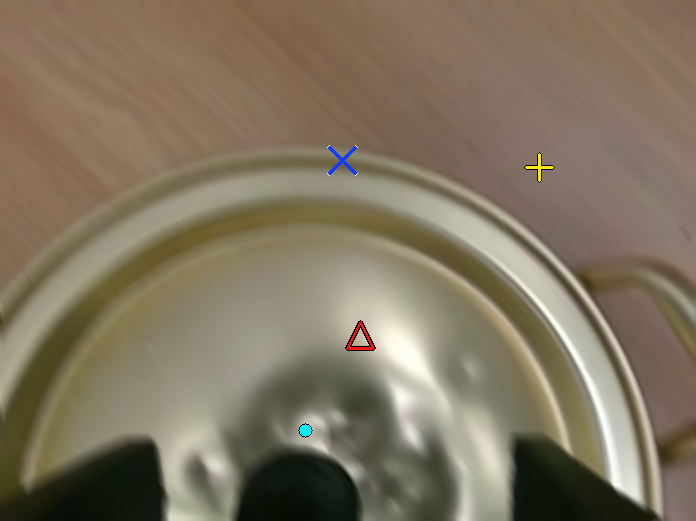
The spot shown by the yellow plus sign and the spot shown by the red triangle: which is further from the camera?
the spot shown by the yellow plus sign
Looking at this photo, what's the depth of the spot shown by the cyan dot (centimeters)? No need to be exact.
15 centimetres
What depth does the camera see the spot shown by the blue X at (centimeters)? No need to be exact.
16 centimetres
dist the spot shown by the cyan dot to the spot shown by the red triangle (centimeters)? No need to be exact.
3 centimetres
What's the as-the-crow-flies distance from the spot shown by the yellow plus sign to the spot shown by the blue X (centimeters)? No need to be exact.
11 centimetres
